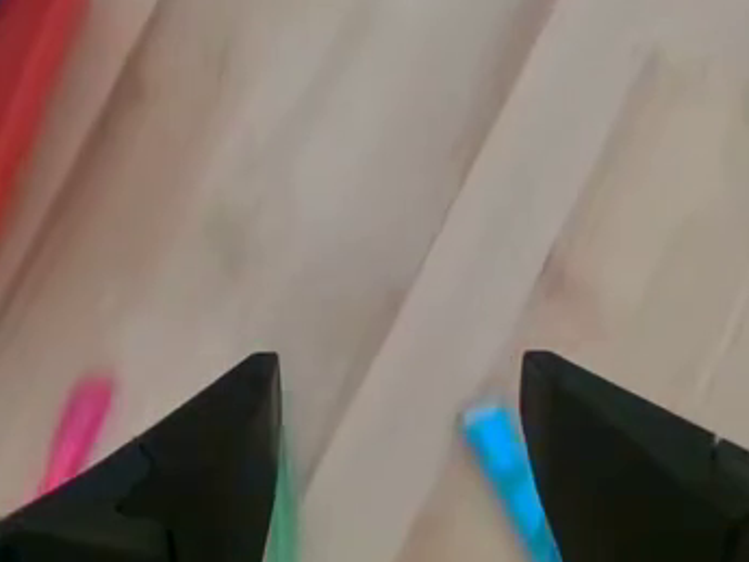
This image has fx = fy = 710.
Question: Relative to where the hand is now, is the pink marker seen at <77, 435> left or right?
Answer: left

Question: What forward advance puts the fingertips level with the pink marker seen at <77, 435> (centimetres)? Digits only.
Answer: 13.2

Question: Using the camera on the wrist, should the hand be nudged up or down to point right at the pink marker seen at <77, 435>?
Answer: down

